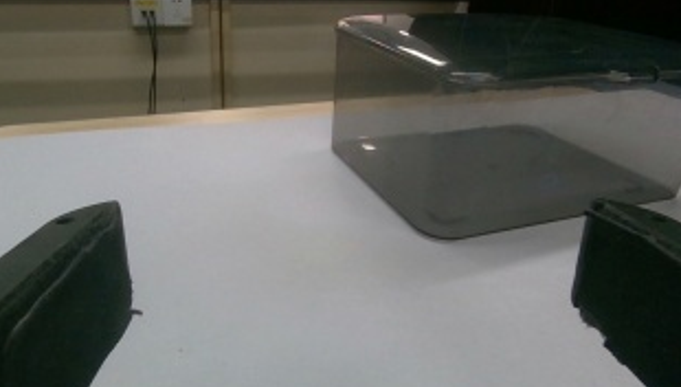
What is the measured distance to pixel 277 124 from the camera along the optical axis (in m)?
0.440

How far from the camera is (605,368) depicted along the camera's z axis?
0.212 m

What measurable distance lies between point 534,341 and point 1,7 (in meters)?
1.439

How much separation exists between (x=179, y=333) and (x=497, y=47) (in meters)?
0.238

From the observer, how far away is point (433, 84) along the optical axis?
0.845ft

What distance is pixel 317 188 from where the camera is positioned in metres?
0.335

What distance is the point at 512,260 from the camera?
0.277m

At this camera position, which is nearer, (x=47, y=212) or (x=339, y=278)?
(x=339, y=278)

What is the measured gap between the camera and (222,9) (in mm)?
1415

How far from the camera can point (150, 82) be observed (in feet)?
4.556

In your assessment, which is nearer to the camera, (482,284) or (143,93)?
(482,284)

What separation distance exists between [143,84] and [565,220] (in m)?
1.339

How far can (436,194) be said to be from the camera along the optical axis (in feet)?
0.907

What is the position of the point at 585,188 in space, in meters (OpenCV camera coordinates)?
(0.154, -0.004, 0.313)

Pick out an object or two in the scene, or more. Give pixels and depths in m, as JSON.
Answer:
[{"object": "box", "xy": [517, 124], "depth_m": 0.262}]

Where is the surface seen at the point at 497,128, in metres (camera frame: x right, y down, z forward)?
(0.083, -0.034, 0.260)

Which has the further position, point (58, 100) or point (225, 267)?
point (58, 100)

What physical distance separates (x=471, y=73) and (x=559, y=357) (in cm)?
13.8
